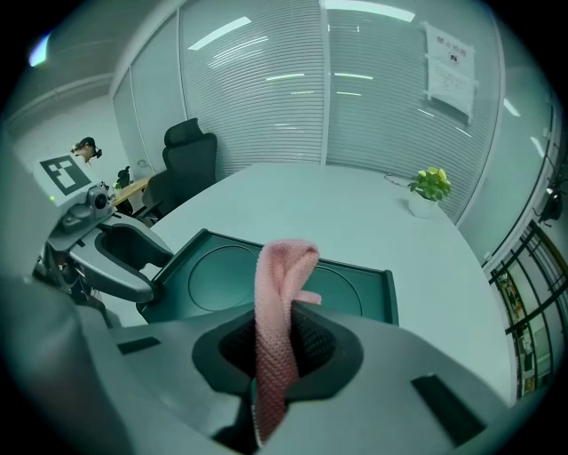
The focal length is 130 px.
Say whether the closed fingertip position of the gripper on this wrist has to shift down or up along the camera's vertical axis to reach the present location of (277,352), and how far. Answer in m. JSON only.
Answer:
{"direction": "down", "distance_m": 0.020}

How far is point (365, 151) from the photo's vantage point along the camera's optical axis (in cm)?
60.8

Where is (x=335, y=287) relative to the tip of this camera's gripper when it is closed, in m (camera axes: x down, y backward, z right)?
(-0.001, -0.009, 0.055)

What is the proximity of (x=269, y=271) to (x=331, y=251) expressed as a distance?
0.554 ft

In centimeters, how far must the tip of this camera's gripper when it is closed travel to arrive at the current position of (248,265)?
5.0

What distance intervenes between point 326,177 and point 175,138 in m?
1.118

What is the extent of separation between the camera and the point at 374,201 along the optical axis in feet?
1.223

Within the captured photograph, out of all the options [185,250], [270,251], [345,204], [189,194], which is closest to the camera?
[270,251]

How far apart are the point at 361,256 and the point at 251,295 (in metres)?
0.199

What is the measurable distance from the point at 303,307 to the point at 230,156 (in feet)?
3.616

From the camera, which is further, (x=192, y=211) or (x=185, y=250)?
(x=192, y=211)

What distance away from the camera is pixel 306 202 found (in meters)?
0.372

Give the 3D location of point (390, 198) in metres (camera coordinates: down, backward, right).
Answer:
(-0.117, -0.390, 0.375)

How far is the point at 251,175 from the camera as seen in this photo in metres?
0.615

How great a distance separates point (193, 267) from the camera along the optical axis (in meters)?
0.139

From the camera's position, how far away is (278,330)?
69 mm

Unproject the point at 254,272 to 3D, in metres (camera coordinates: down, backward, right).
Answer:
(0.042, -0.135, -0.031)

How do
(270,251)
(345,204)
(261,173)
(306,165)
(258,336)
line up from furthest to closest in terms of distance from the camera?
(306,165)
(261,173)
(345,204)
(270,251)
(258,336)

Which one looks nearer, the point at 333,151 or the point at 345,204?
the point at 345,204

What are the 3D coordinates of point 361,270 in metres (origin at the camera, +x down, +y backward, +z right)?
(0.040, -0.124, 0.080)

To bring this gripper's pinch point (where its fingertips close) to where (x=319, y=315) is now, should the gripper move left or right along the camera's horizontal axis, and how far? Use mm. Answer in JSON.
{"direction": "right", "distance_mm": 28}

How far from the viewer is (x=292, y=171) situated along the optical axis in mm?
624

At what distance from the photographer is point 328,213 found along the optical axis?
1.064ft

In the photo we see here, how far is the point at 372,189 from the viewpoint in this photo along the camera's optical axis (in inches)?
17.41

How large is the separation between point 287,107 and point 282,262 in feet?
2.841

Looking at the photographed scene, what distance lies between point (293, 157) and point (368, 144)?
44.4 centimetres
